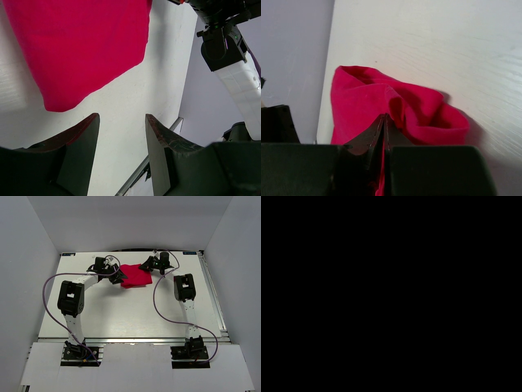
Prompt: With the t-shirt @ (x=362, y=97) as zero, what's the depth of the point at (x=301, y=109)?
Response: 572 mm.

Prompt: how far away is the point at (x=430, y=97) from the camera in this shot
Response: 131 mm.

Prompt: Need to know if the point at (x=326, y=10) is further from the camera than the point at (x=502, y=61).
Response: Yes.

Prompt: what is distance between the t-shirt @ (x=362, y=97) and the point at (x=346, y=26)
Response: 307 mm.

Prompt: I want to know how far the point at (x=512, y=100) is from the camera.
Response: 88 mm.

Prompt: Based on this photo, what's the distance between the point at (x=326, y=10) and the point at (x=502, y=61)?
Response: 711 mm.

